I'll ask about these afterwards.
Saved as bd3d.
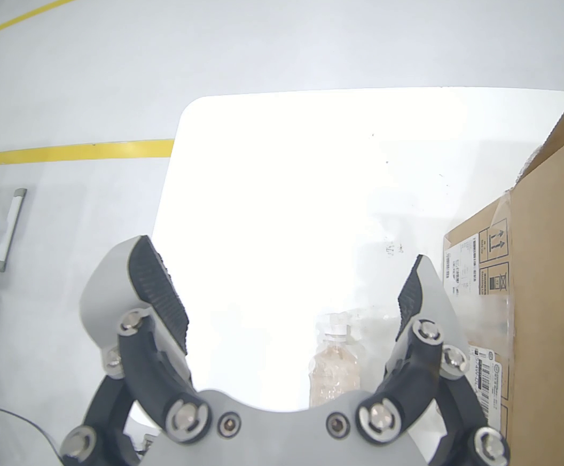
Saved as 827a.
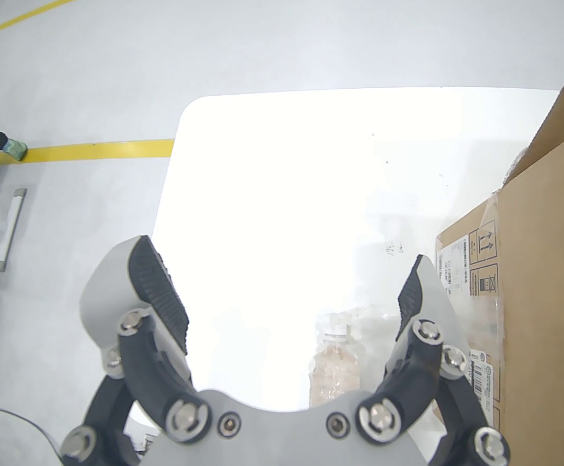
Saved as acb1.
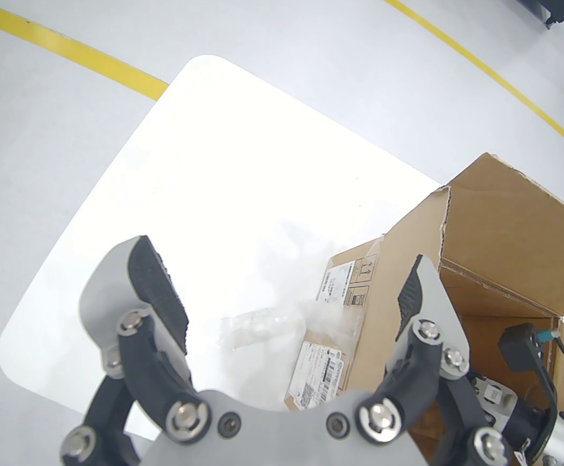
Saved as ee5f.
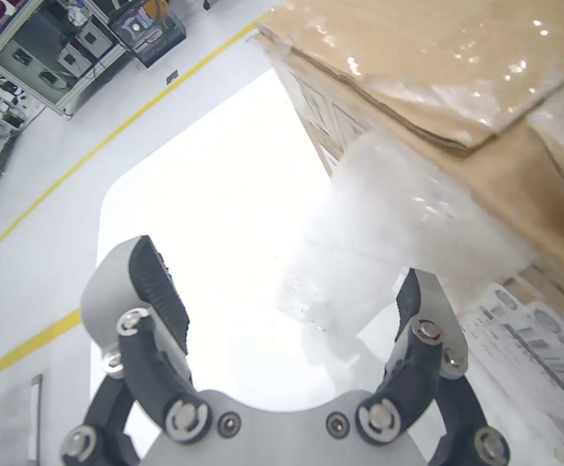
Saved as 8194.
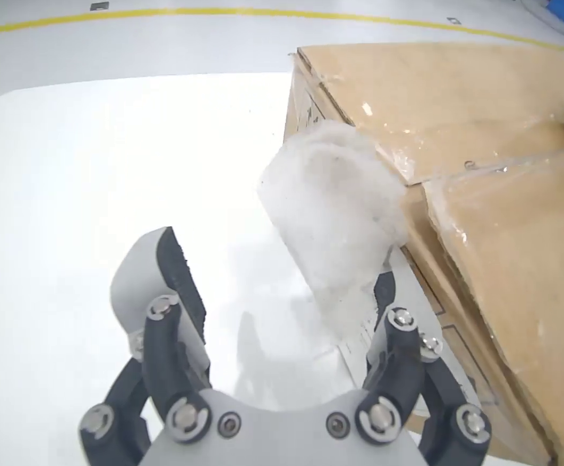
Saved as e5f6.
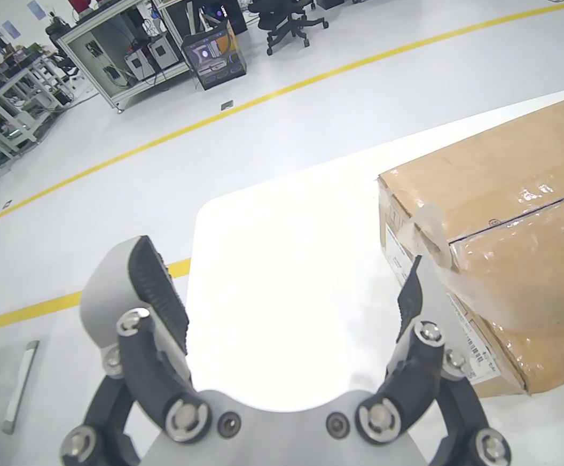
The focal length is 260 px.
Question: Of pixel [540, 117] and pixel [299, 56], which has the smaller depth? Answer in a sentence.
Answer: Of pixel [540, 117] and pixel [299, 56], the shallower in depth is pixel [540, 117].

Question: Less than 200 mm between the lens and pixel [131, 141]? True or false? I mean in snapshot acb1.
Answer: False

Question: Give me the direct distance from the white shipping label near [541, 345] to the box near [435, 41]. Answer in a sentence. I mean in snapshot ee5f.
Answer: Going straight from the white shipping label near [541, 345] to the box near [435, 41] covers 94 mm.

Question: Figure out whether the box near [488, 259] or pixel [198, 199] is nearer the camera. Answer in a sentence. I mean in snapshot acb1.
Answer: Looking at pixel [198, 199] and the box near [488, 259], the camera sits closer to the box near [488, 259].

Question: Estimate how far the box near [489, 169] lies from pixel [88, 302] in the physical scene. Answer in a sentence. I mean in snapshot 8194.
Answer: Going straight from pixel [88, 302] to the box near [489, 169] covers 321 mm.

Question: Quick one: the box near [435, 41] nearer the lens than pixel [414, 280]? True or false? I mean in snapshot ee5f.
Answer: True

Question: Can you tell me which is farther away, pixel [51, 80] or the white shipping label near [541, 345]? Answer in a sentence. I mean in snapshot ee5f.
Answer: Comparing how far pixel [51, 80] and the white shipping label near [541, 345] are from the camera, the farther is pixel [51, 80].

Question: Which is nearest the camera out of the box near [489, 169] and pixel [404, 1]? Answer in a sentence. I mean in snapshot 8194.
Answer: Between pixel [404, 1] and the box near [489, 169], the nearer to the camera turns out to be the box near [489, 169].

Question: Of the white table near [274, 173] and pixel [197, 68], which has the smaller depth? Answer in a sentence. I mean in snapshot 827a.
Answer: Of the white table near [274, 173] and pixel [197, 68], the shallower in depth is the white table near [274, 173].

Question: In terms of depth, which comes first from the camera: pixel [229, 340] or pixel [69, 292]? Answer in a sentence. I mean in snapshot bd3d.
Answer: The nearer to the camera, of pixel [229, 340] and pixel [69, 292], is pixel [229, 340].

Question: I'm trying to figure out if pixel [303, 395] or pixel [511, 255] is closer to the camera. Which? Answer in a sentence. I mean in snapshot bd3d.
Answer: Between pixel [511, 255] and pixel [303, 395], the nearer to the camera turns out to be pixel [511, 255].

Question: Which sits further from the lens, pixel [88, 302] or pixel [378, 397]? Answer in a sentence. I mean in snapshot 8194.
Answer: Of the pair pixel [378, 397] and pixel [88, 302], the one farther out is pixel [88, 302].

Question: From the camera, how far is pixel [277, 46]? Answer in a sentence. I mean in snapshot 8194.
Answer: From where the picture was taken, pixel [277, 46] is about 1620 mm away.

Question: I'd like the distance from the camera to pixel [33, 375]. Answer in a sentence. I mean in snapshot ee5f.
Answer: In camera coordinates, pixel [33, 375] has a depth of 1310 mm.

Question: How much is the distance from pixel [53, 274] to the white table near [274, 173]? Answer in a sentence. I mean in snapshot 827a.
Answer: The estimated distance from the white table near [274, 173] to pixel [53, 274] is 1435 mm.

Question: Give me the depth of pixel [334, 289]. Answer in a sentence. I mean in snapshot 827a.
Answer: Looking through the camera, pixel [334, 289] is about 371 mm away.

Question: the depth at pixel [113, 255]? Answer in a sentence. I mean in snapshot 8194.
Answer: The photo places pixel [113, 255] at a depth of 256 mm.

